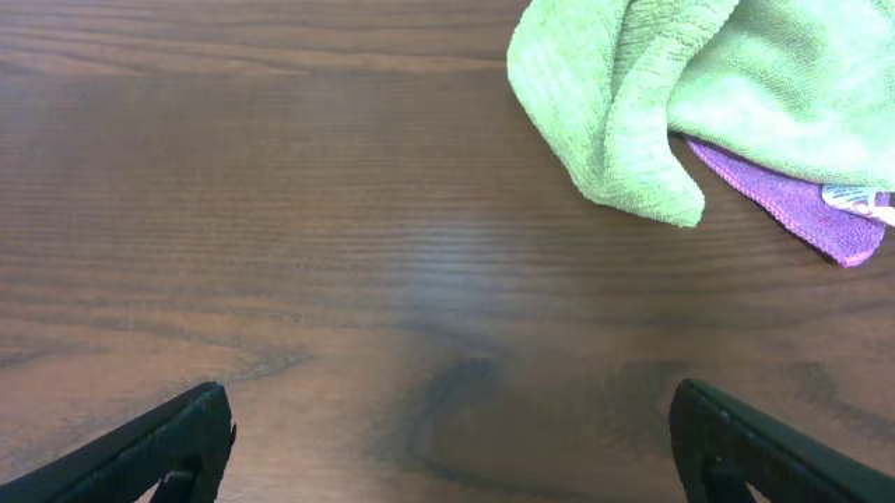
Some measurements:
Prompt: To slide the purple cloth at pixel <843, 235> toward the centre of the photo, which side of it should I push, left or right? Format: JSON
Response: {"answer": "right"}

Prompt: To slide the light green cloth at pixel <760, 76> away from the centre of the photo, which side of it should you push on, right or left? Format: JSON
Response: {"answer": "left"}

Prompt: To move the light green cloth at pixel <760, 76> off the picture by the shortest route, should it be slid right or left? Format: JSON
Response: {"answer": "right"}

